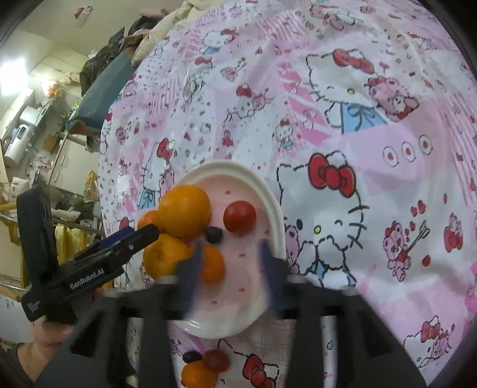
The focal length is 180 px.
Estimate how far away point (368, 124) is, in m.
0.124
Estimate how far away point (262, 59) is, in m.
0.218
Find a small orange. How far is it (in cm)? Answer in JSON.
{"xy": [213, 264], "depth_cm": 17.1}
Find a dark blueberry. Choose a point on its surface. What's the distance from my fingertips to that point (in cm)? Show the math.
Where the fingertips would meet: at (232, 249), depth ≈ 12.9 cm
Dark blueberry: at (214, 235), depth ≈ 19.4 cm
Ahead = object depth - fingertip depth = 19.4 - 12.9 = 6.5 cm
Right of the fingertips ≈ -1.9 cm
Down from the fingertips ≈ 0.2 cm
Straight-line distance = √(ahead² + right² + down²) = √(6.5² + (-1.9)² + 0.2²) = 6.8 cm
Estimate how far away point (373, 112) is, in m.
0.122
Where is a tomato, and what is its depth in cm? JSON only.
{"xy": [239, 216], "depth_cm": 16.9}
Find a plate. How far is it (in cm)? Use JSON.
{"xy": [268, 197], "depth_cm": 15.8}
